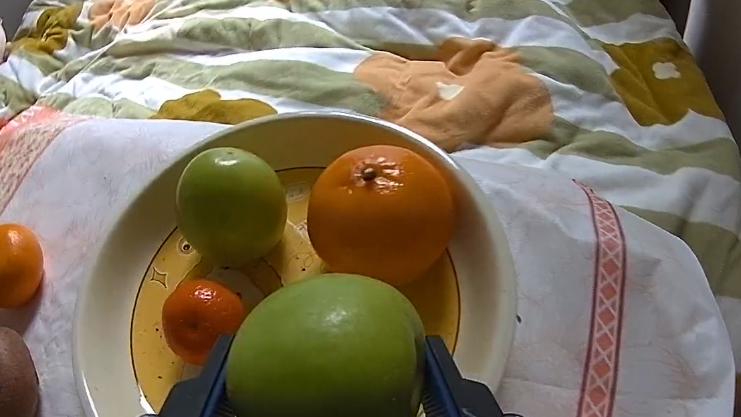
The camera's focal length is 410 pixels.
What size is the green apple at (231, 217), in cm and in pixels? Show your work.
Actual size ≈ 5.4 cm
Opposite edges: (231, 147), (231, 266)
Apparent size = 266 - 147 = 119 px
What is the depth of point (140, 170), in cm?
26.7
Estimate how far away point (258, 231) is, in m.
0.174
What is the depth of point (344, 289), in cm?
9.7
